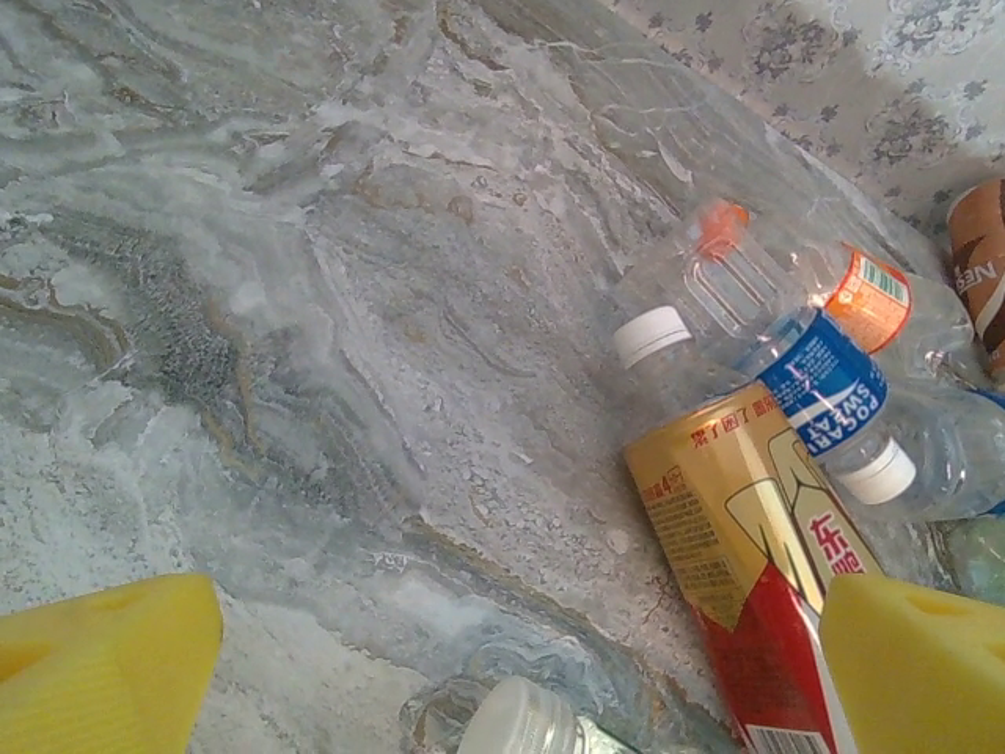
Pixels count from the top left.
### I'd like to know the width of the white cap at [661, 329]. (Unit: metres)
0.016

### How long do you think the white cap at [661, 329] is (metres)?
0.029

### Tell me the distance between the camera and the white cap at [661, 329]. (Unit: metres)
0.251

